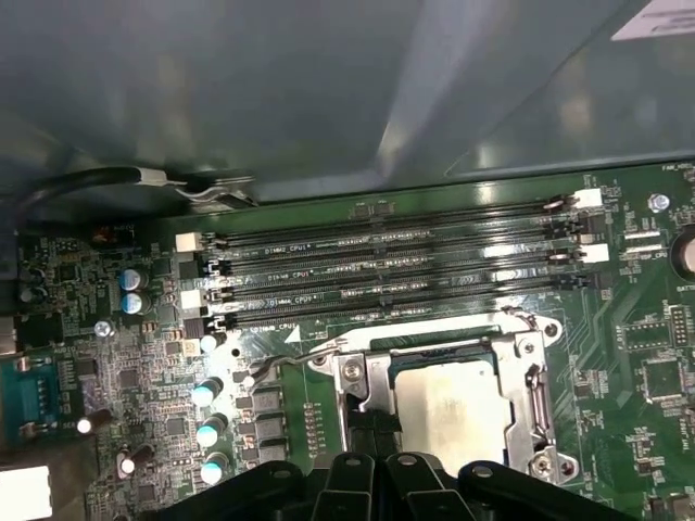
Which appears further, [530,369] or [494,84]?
[530,369]

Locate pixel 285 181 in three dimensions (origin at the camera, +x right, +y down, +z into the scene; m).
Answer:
(-0.023, -0.032, 0.161)

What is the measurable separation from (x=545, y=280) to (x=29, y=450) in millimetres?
202

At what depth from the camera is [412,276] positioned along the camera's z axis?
17.2 cm

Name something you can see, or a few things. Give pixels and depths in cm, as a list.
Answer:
- case wall [326, 87]: 8.5 cm
- metal-framed socket [535, 364]: 16.9 cm
- cpu [460, 408]: 16.5 cm

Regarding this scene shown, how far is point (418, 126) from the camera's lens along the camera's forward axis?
0.109 meters

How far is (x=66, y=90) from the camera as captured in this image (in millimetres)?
75

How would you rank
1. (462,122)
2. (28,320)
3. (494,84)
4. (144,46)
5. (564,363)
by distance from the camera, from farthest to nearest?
(564,363) → (28,320) → (462,122) → (494,84) → (144,46)

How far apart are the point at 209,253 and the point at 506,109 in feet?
0.367

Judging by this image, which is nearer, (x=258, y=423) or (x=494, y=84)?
(x=494, y=84)

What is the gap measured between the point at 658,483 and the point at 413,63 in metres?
0.197

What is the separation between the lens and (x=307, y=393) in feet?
0.560

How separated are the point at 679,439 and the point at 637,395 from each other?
2.5 centimetres

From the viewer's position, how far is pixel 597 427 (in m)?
0.174

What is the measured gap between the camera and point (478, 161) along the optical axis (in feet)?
0.493

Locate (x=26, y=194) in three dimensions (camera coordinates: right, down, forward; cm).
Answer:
(-8.3, -1.9, 11.0)

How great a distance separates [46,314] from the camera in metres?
0.162

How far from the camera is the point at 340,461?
0.112m
